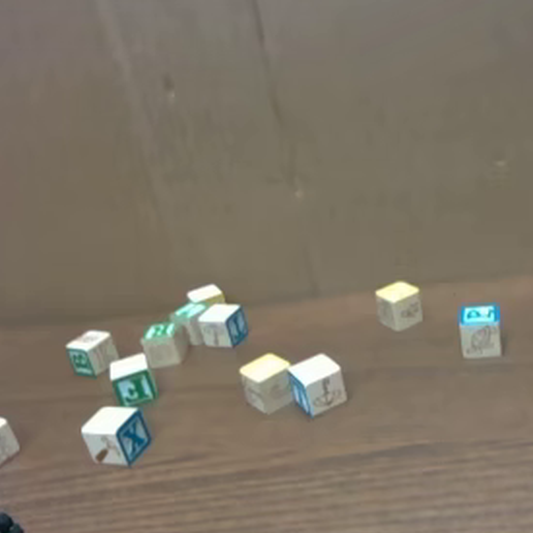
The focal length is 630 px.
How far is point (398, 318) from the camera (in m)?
0.551
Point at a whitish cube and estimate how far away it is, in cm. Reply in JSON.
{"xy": [318, 392], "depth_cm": 45.3}
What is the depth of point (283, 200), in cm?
62.1
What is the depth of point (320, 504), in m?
0.373
